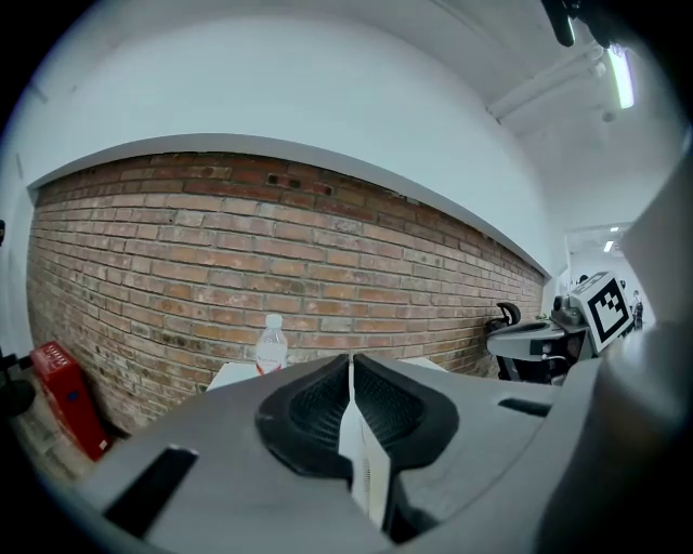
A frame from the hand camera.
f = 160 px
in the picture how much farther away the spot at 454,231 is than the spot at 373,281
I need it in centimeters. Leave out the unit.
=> 15.2
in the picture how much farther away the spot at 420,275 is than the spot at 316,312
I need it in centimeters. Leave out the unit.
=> 14.2
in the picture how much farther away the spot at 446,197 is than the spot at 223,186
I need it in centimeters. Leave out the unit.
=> 11.1
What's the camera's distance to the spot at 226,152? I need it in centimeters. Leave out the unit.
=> 42.3
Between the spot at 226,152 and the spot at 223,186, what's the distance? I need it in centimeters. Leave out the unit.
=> 14.7
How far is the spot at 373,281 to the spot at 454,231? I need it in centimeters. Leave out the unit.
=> 55.2
